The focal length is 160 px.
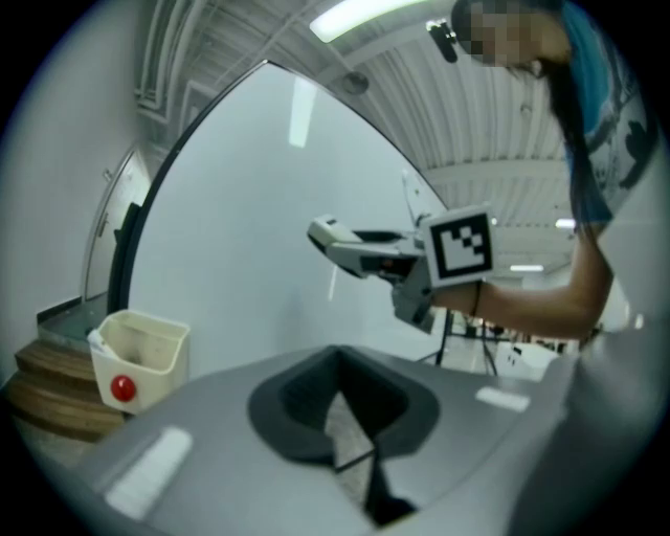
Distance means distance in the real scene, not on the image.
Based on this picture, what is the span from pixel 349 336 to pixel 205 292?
320mm

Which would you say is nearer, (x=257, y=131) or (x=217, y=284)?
(x=217, y=284)

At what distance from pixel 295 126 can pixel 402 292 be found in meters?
0.446

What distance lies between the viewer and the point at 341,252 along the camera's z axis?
0.199 metres

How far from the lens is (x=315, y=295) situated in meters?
0.328

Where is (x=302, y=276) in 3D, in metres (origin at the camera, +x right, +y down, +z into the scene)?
(-0.071, 0.018, 0.313)

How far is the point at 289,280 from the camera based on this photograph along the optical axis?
29.8cm

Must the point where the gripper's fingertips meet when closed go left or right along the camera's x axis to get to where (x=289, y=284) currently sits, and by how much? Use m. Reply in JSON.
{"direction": "left", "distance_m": 0.100}

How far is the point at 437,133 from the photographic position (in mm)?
1279

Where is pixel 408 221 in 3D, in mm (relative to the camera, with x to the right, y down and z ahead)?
(277, -181, 568)

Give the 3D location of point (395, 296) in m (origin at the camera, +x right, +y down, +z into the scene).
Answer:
(0.079, 0.039, 0.206)

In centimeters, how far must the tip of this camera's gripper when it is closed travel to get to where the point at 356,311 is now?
29.0

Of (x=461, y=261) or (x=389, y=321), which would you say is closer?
(x=461, y=261)

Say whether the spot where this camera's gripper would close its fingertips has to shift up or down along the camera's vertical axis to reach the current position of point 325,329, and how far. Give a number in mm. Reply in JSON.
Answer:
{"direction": "down", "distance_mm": 83}

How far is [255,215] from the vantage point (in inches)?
10.45

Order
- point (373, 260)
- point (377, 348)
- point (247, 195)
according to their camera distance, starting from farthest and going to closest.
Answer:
point (377, 348), point (247, 195), point (373, 260)

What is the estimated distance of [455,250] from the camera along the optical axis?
121mm

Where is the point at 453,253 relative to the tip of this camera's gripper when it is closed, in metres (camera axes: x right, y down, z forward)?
(0.097, -0.066, 0.013)

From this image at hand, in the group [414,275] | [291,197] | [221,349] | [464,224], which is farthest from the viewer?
[291,197]

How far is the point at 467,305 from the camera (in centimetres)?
16.8

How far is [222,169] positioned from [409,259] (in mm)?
345

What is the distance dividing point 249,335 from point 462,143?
8.186ft

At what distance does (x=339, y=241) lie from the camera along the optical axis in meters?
0.210

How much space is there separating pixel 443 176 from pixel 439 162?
0.194m

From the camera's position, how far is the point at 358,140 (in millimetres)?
435

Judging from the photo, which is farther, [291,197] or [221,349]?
[291,197]

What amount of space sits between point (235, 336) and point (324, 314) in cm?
18.1
